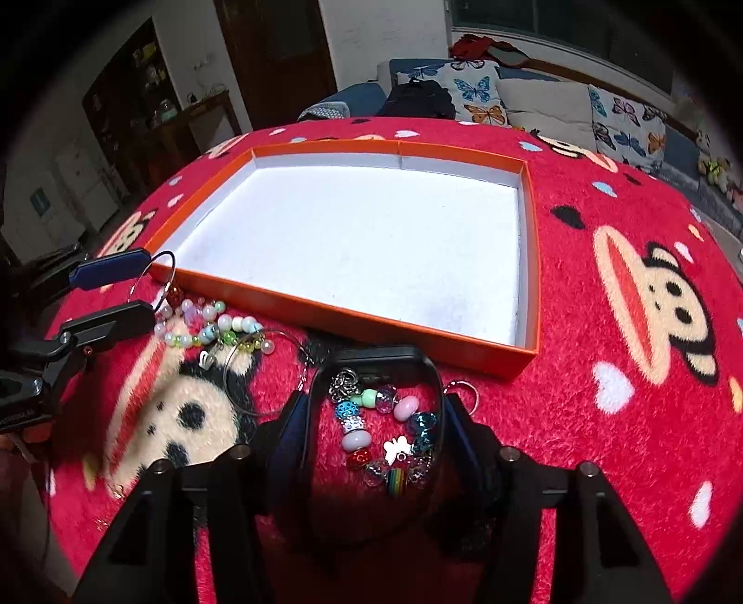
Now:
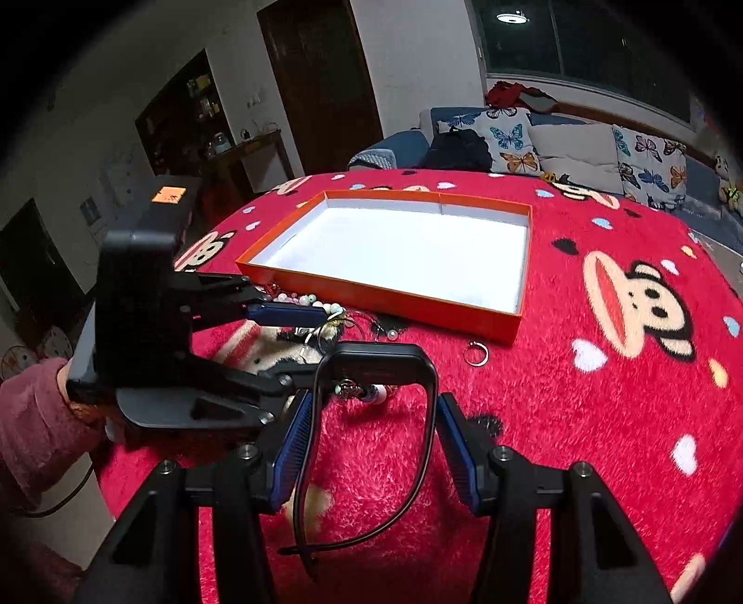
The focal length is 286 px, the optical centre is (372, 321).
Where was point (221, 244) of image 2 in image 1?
[141, 228]
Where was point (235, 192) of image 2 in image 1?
[179, 161]
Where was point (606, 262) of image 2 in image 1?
[619, 242]
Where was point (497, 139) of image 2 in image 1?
[461, 90]
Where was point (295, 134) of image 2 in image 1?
[244, 94]
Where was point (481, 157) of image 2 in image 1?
[444, 108]
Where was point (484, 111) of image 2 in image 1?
[448, 62]
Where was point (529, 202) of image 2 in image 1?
[516, 156]
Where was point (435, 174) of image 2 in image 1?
[393, 122]
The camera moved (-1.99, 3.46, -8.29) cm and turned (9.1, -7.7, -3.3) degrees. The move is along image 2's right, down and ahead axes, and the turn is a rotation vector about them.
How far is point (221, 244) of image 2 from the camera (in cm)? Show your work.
In image 1: (141, 228)
Lens distortion: too large to triangulate
Depth by eye ≈ 44.8 cm
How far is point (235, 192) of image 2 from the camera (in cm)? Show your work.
In image 1: (179, 161)
Lens distortion: too large to triangulate
Depth by eye ≈ 197.5 cm
